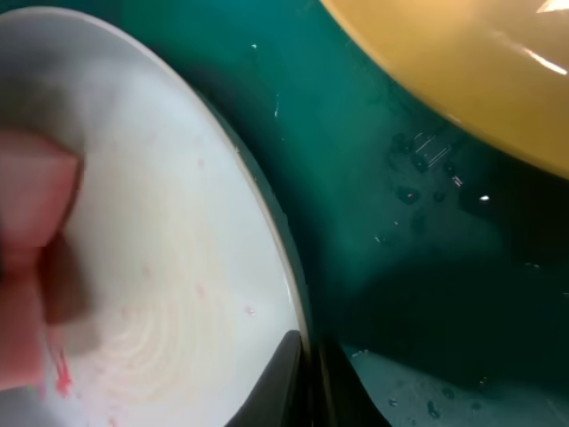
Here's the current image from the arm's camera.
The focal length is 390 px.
is the spot at (379, 376) behind the spot at (549, 26) depth-wise
Return a boolean.
=> True
What's the depth to the wet tray floor at (442, 273)? Round it.
=> Around 3 inches
Give the depth of the yellow-green plate at (549, 82) relative to the camera. Round it.
=> Around 3 inches
Tell me the distance between the camera and the spot at (494, 225). Round it.
=> Around 3 inches
Could you estimate how far the spot at (52, 81) is from the camera? Round it.
=> Around 5 inches
Could you tell me how far apart the yellow-green plate at (549, 82) and the wet tray floor at (442, 273) really are? Round it.
=> Around 2 inches
